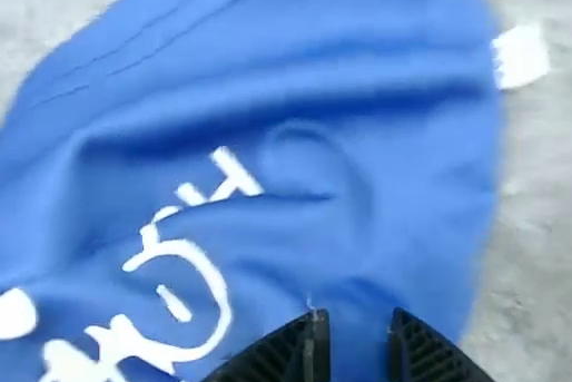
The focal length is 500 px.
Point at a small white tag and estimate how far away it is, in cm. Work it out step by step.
Location: (520, 50)
Endpoints: (515, 27), (525, 85)
Apparent size = √((525 - 515)² + (85 - 27)²) = 59 px
True size ≈ 1.6 cm
Distance = focal length × true size / apparent size = 500 × 1.6 / 59 = 13.6 cm
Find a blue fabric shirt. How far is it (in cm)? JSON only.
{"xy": [260, 145], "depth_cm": 13.1}
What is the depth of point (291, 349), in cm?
11.5
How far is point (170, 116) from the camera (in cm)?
12.0
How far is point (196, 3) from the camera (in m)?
0.127
